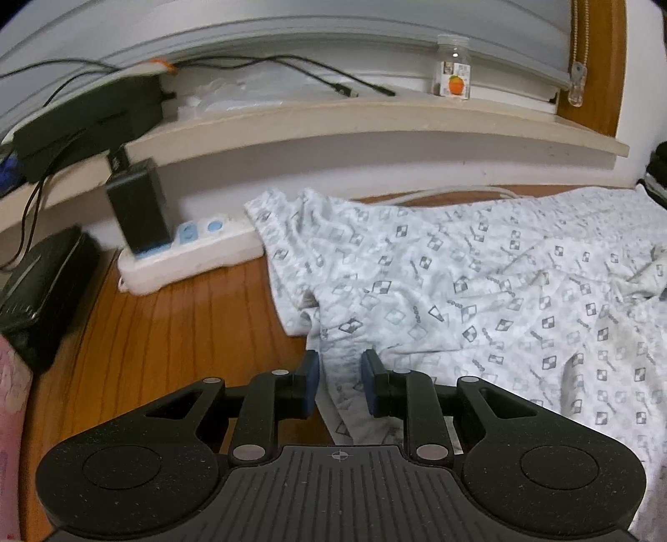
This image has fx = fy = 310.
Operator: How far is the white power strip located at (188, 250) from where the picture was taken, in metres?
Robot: 0.223 metres.
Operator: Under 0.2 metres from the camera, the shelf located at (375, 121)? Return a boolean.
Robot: False
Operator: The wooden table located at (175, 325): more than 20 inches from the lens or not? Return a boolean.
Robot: False
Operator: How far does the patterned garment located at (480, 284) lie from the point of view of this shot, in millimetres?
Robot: 199 millimetres.
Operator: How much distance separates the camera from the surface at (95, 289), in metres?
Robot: 0.226 metres.
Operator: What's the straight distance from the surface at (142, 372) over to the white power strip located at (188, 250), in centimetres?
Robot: 10.1 centimetres.
